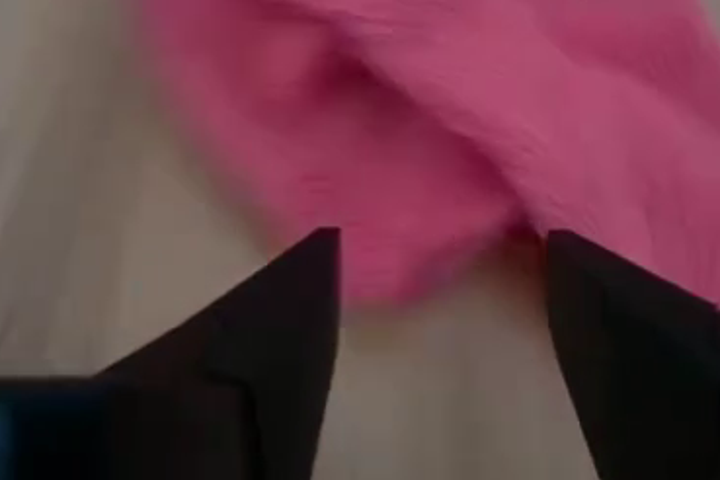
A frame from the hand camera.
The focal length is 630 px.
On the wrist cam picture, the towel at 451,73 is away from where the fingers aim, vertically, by 1.1 inches up.
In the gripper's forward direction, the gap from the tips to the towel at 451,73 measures 1.3 inches.
